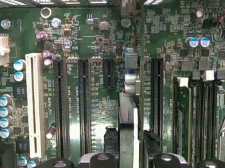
What's the depth of the point at (15, 120) in this frame? (Unit: m) Tell me briefly.
About 0.221 metres from the camera.
From where the camera sits, does the motherboard at (99, 37) lie nearer than the gpu at (128, 140)? Write 1 for yes and 0 for no.
0
distance from the motherboard at (99, 37) to the gpu at (128, 140)? (Unit: m) Tell me briefly.
Estimated: 0.101 metres.
Estimate depth: the point at (40, 72). (Unit: m) Answer in a sentence.
It's roughly 0.210 metres from the lens.
Find the real distance, not the image one, between the point at (94, 15) and the point at (162, 136). (Unit: m) Tell me briefly.
~0.119 metres
What's the camera depth reading for the point at (9, 125)? (Unit: m) Tell me briefly.
About 0.220 metres from the camera.
Tell me how far into the scene the point at (161, 119) sits, measured from the camera. (Unit: m) Answer in a sentence.
The camera is 0.222 metres from the point at (161, 119).
